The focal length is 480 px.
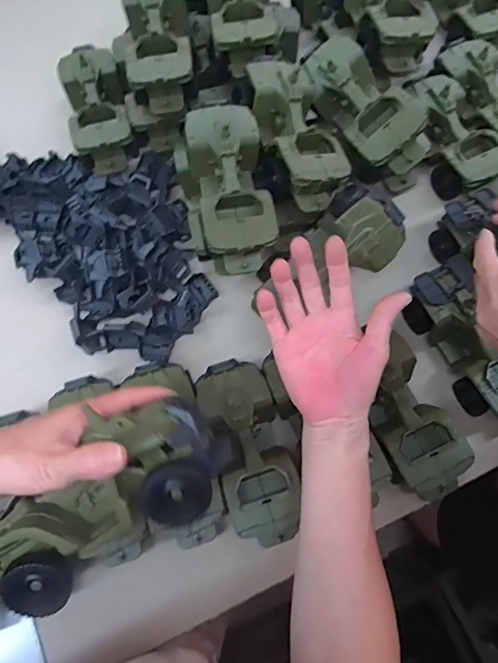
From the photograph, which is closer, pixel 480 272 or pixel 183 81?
pixel 480 272

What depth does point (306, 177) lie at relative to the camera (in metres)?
0.515

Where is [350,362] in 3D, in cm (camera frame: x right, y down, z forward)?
(8.0, 2.4, 37.6)

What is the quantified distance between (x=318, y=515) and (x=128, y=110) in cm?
56.0

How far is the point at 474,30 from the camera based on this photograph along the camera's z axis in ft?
2.202

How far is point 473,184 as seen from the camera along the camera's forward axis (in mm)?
596

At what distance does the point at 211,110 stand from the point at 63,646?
1.937 feet

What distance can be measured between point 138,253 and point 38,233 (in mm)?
157

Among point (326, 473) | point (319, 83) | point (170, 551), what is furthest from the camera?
point (319, 83)

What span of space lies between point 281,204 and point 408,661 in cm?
89.2

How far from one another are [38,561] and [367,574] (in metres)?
0.229

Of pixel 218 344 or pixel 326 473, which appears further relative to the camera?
pixel 218 344

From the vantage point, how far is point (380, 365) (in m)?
0.371

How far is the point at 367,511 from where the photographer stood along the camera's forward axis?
0.364 metres

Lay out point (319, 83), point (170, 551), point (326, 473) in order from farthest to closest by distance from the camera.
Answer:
point (319, 83) > point (170, 551) > point (326, 473)

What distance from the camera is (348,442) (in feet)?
1.228

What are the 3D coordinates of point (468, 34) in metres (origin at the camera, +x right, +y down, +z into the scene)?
(0.311, -0.422, 0.677)

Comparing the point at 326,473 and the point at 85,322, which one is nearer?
the point at 326,473

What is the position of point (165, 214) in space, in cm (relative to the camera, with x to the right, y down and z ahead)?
(-11.2, -15.8, 64.1)

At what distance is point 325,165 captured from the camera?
1.740 ft

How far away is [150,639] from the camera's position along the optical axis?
0.502 meters

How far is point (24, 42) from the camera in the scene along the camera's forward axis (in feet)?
2.434

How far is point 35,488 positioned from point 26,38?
2.446ft
